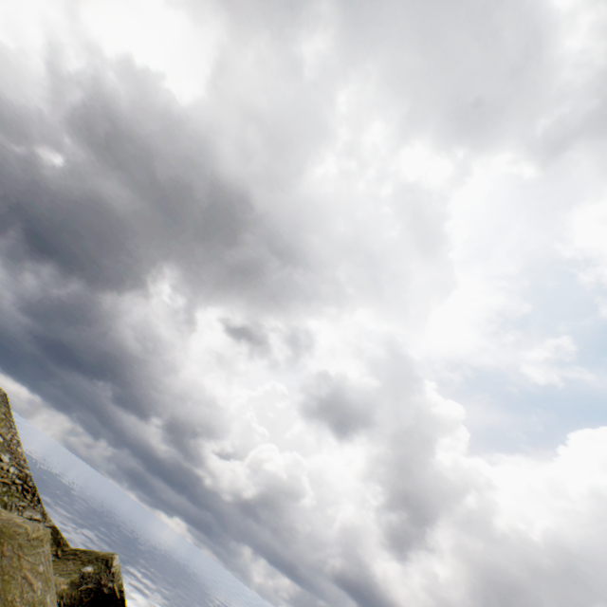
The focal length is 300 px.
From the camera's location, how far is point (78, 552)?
32.0m

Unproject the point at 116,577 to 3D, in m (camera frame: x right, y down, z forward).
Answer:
(-19.00, 27.75, 30.78)

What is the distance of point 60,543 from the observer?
107 ft

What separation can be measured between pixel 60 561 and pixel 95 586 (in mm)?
4564

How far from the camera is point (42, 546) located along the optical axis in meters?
16.5

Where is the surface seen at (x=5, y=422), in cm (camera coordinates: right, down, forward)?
(-3977, 1587, 4047)

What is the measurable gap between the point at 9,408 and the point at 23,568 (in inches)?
1573

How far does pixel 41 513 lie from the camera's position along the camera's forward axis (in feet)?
113

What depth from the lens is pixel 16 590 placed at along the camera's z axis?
46.6 ft

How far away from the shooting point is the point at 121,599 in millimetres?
29781

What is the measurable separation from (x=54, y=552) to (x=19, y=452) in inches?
574

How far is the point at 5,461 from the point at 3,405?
10354mm

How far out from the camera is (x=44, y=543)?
1669 centimetres

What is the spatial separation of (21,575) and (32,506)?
2789cm

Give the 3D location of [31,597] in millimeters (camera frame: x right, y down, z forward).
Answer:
(-13164, 14221, 14703)

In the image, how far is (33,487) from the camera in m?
36.5

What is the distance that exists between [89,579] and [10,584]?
68.7 ft

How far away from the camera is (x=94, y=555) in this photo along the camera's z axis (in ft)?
104
